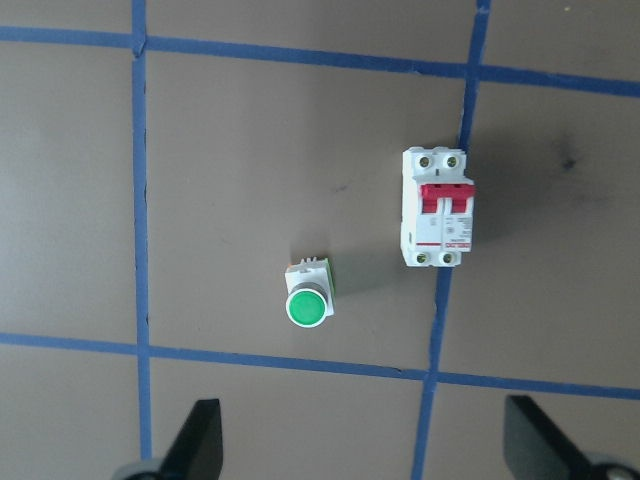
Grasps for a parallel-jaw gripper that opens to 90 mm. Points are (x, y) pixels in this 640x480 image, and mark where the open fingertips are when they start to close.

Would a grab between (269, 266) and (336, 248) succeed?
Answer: No

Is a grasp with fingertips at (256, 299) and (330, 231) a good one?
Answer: No

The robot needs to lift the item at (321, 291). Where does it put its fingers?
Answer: [[276, 295], [345, 281]]

